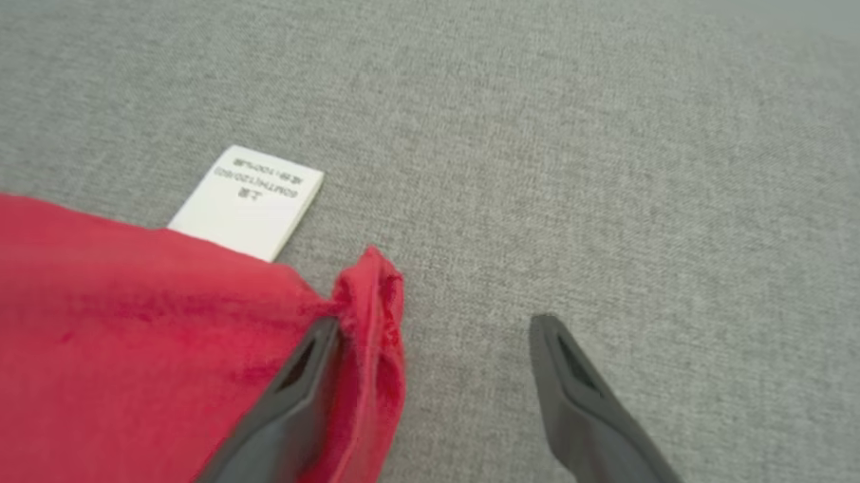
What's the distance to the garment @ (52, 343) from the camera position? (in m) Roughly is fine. Around 0.10 m.
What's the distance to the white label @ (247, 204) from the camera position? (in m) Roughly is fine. Around 0.12 m.
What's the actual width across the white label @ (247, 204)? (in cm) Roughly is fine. Around 3 cm.
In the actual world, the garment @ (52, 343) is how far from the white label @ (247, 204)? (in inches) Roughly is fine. Around 2 in.
